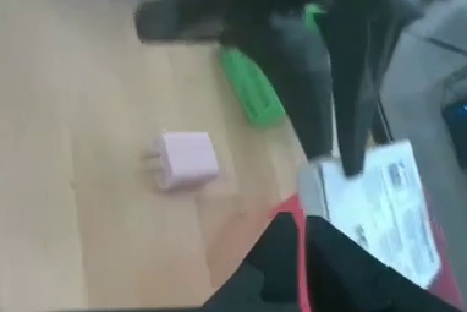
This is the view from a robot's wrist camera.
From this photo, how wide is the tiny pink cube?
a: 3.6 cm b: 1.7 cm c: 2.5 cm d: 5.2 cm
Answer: d
